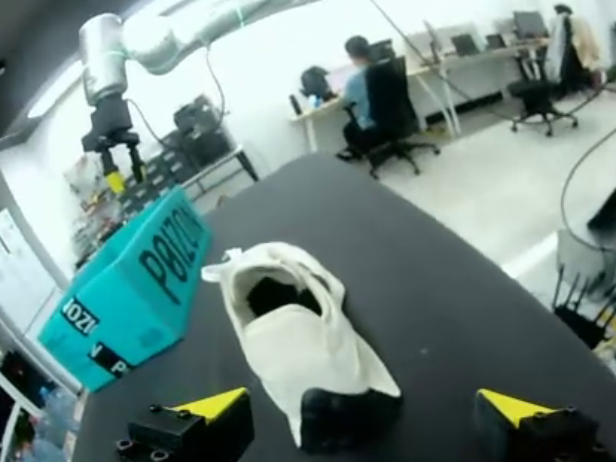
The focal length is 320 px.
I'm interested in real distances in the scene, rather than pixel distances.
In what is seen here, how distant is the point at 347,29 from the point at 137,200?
271.0 cm

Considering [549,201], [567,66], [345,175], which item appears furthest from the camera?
[567,66]

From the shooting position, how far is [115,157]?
2.75 m

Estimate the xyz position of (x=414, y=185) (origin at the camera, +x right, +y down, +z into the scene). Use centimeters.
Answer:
(79.2, -35.9, 227.6)

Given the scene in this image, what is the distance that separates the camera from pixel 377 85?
2.17 meters

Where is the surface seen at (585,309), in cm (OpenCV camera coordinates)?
(87.8, 22.3, 69.1)

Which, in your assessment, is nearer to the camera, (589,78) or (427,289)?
(427,289)

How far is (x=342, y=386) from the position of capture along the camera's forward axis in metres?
0.17

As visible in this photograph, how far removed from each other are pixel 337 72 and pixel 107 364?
10.035 ft

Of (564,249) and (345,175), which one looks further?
(564,249)

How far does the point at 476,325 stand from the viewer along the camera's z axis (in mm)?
229

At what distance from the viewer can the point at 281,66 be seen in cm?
292.8

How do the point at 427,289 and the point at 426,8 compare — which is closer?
the point at 427,289

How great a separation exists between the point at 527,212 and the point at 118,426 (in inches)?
74.81

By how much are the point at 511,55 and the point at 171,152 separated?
4.03 metres

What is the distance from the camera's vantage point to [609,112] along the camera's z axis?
201.1 cm

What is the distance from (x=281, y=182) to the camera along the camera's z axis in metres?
0.89

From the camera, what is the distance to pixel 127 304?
39.8 cm

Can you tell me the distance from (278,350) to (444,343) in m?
0.15

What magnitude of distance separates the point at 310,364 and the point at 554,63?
122.67 inches

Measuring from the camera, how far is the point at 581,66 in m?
2.33

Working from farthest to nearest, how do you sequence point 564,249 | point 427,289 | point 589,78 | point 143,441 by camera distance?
point 589,78 → point 564,249 → point 427,289 → point 143,441

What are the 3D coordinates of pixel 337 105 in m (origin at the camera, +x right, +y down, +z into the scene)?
(0.212, -1.093, 2.568)
